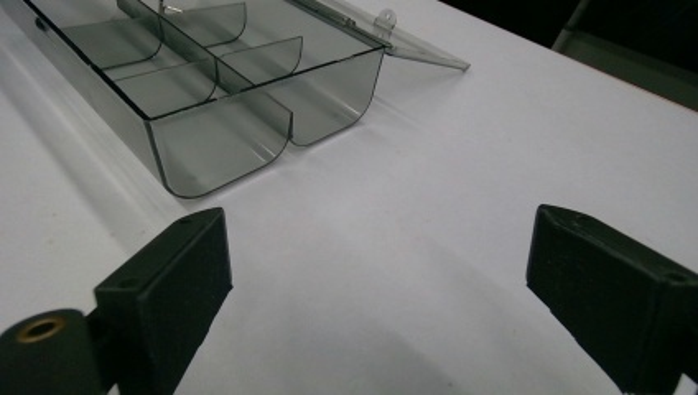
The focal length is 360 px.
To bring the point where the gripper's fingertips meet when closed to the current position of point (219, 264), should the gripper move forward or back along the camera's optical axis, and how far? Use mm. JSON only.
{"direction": "back", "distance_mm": 27}

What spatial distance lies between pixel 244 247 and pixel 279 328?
3.5 centimetres

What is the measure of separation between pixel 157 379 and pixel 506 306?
0.124 m

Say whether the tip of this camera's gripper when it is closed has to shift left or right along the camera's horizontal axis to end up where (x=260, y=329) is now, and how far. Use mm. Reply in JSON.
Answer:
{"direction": "left", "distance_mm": 38}

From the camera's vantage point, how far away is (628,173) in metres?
0.221

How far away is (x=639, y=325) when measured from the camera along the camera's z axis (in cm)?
6.0

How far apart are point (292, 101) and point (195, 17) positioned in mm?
120

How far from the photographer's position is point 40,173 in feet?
0.486

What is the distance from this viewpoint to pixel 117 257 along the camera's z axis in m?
0.128

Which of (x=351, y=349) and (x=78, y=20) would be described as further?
(x=78, y=20)

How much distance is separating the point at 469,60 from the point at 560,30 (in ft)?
4.854

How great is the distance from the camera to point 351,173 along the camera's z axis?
0.178 meters

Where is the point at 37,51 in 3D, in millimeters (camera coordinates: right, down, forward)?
(-182, -85, 208)

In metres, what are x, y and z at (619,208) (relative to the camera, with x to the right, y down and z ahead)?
(0.149, 0.006, 0.195)

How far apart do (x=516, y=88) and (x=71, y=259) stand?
0.295 m

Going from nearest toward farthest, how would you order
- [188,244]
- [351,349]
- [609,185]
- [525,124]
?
1. [188,244]
2. [351,349]
3. [609,185]
4. [525,124]

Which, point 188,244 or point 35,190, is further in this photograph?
point 35,190

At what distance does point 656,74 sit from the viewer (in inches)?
53.74

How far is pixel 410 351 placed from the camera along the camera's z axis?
121mm

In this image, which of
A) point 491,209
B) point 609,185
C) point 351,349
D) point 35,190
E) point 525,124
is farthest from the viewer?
point 525,124

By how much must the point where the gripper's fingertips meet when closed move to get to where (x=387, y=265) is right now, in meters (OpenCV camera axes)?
(0.007, 0.021, 0.032)

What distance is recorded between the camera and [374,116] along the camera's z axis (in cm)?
21.8

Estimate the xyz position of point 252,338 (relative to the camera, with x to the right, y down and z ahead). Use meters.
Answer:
(-0.031, 0.046, 0.116)

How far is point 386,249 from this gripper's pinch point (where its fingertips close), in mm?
41

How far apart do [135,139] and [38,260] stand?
0.053 metres

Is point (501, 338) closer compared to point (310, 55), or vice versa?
point (501, 338)

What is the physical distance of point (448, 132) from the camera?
0.219 metres
